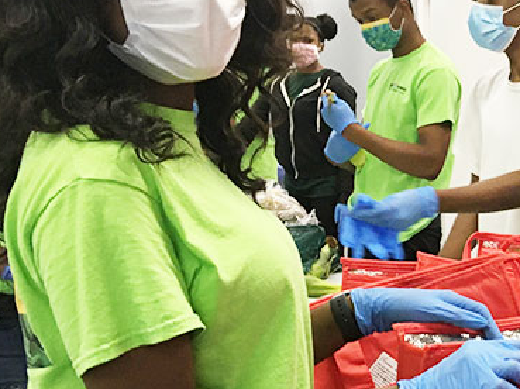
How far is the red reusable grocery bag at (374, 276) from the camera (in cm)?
178.9
